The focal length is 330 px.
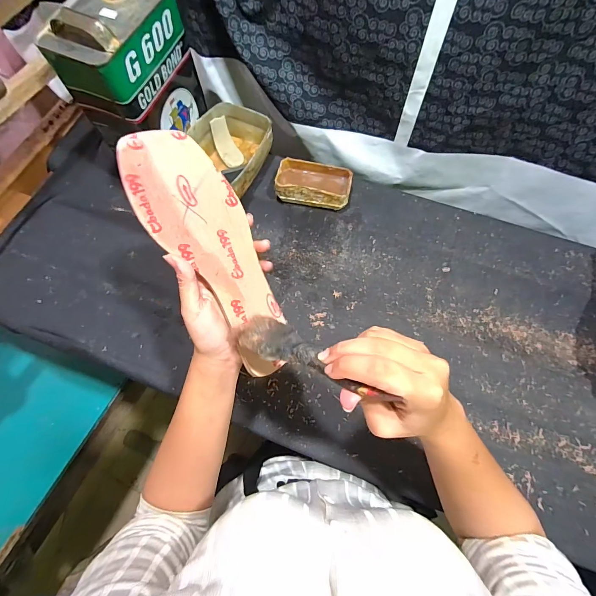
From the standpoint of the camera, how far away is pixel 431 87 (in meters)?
0.58

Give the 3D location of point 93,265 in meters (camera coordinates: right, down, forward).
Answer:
(-0.340, -0.054, 0.548)

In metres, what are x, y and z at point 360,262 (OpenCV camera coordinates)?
(0.108, -0.061, 0.572)

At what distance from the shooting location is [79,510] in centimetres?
101.6

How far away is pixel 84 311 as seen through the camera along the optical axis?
513 millimetres

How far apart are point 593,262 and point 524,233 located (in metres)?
0.12

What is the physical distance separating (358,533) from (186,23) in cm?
88.6

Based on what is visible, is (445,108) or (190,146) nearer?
(190,146)

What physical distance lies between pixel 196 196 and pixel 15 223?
504mm

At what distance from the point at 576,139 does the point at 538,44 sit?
0.21 metres

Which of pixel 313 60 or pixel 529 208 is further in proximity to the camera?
pixel 529 208

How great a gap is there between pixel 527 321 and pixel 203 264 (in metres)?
0.52

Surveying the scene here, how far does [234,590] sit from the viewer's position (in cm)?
20.2

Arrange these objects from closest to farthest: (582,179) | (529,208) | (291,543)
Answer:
(291,543)
(582,179)
(529,208)

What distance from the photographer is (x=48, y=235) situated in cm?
57.1

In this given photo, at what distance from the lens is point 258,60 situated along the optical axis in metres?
0.65

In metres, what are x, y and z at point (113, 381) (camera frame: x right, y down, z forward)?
(-0.402, 0.181, 0.719)

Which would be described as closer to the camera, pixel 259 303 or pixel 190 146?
pixel 190 146

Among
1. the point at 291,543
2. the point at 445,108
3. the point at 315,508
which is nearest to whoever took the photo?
the point at 291,543

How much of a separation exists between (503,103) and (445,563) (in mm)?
693

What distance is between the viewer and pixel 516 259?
542 millimetres

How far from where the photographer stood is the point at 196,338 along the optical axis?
0.29 metres

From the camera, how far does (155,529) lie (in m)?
0.30
